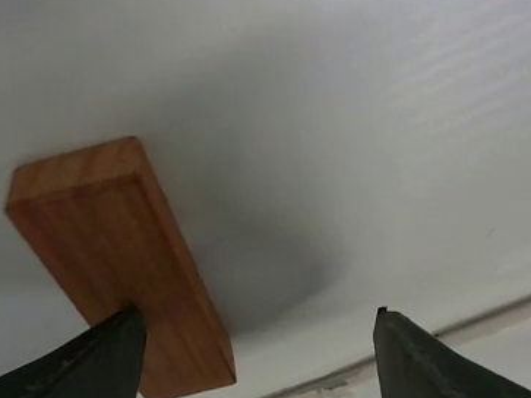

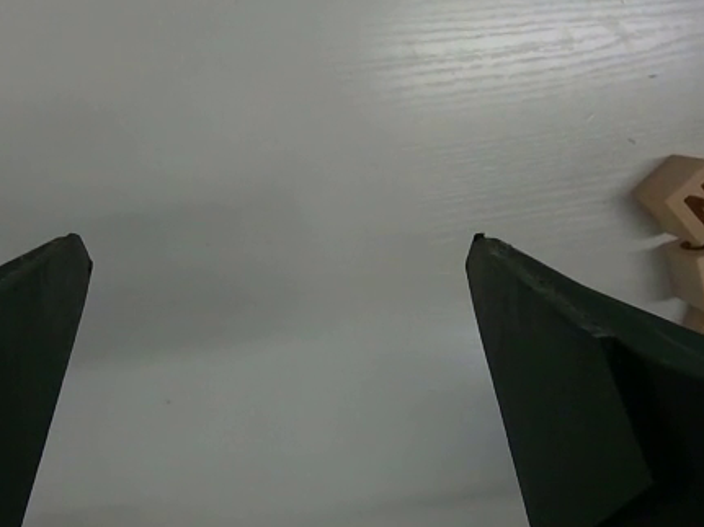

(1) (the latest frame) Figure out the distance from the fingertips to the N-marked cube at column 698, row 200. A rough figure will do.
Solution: The N-marked cube at column 698, row 200 sits 237 mm from the gripper's fingertips.
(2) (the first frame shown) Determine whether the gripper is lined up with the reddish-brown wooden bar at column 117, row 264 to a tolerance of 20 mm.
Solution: nope
